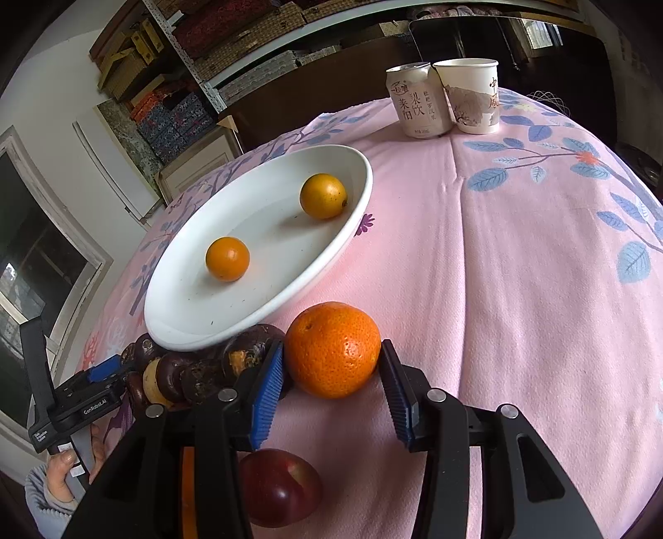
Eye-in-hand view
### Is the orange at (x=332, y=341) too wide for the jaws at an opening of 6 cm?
Nope

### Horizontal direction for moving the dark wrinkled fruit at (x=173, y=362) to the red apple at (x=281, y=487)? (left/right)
right

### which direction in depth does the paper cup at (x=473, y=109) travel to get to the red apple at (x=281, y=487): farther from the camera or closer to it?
closer

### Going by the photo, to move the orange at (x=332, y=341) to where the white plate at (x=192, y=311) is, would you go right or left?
left

